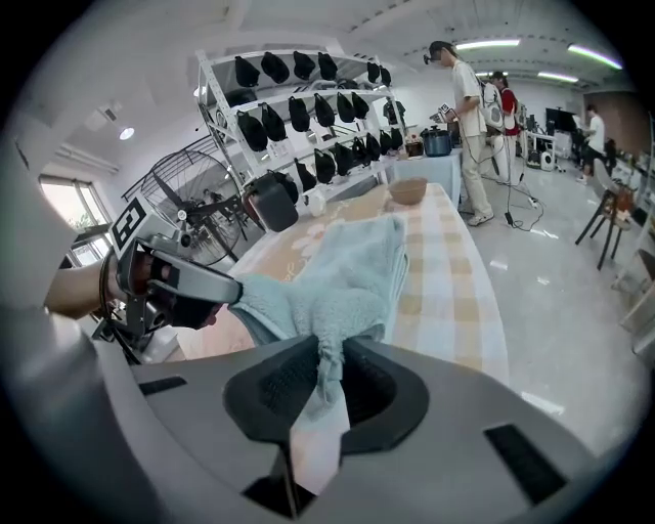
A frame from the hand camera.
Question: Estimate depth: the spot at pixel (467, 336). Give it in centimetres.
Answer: It's roughly 13 centimetres from the lens.

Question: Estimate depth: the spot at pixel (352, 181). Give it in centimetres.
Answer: It's roughly 131 centimetres from the lens.

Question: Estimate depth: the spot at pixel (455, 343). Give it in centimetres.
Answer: It's roughly 13 centimetres from the lens.

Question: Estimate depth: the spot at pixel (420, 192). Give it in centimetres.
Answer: It's roughly 35 centimetres from the lens.

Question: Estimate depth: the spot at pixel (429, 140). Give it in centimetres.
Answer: It's roughly 107 centimetres from the lens.

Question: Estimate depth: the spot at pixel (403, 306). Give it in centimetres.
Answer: It's roughly 19 centimetres from the lens.

